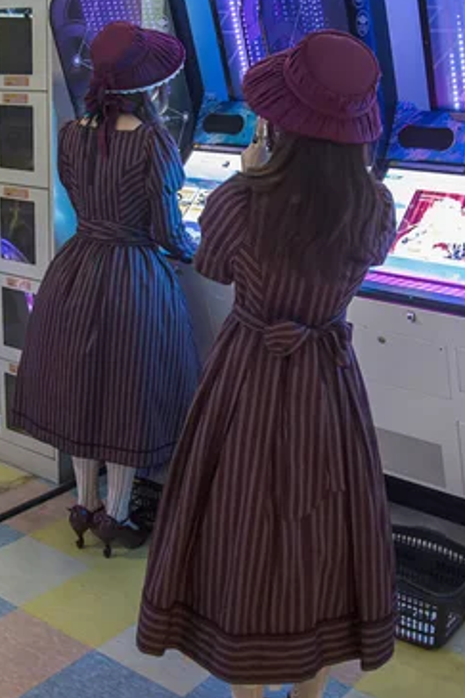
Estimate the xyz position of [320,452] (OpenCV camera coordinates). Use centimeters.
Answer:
(20, 23, 223)

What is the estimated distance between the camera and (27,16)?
12.0ft

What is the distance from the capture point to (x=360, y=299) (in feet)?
10.1

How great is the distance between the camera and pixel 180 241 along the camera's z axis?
10.8ft

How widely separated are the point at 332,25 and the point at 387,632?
2.08 metres

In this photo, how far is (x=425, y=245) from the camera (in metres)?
3.07

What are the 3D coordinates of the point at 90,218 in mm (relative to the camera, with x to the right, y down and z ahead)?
(-485, -445, 3338)

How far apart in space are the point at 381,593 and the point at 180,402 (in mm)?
1306

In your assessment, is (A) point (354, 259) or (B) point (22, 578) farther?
(B) point (22, 578)

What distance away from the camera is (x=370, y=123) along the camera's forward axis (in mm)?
2091

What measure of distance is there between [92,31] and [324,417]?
217 centimetres

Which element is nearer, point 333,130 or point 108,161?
point 333,130

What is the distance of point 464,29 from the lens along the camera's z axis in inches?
124

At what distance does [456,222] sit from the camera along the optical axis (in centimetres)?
304

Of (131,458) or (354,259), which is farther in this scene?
(131,458)

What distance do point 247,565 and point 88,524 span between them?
54.7 inches

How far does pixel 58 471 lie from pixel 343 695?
166 cm

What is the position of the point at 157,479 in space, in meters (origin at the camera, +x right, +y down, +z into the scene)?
(-0.28, 0.48, 3.70)

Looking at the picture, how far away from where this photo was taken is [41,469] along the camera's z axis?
4.10m

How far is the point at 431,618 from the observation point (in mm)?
2948

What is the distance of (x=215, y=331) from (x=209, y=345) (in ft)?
0.27

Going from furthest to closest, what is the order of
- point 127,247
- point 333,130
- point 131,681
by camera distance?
point 127,247 > point 131,681 > point 333,130

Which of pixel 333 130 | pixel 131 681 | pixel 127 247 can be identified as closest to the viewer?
pixel 333 130
